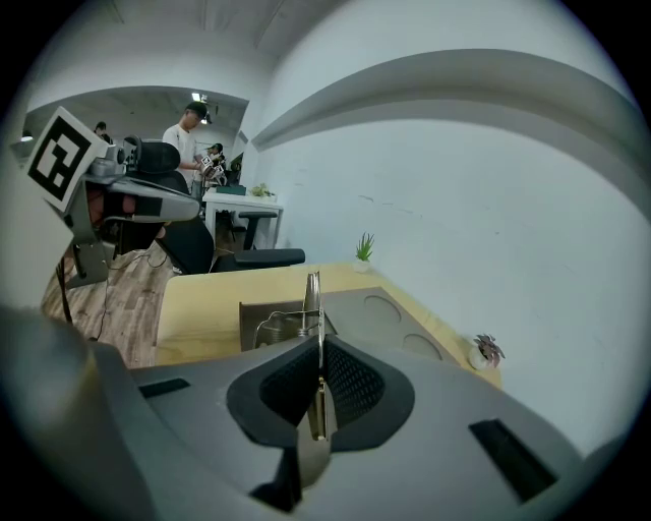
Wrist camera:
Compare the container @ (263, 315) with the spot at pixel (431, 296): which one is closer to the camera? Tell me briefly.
It's the container @ (263, 315).

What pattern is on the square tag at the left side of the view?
black and white blocky marker

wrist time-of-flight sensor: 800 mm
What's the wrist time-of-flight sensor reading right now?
The wrist time-of-flight sensor reads 800 mm.

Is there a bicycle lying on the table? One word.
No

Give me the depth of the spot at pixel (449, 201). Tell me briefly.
About 364 millimetres from the camera.

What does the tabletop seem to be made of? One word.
Wood

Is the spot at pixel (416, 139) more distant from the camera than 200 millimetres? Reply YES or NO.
YES.

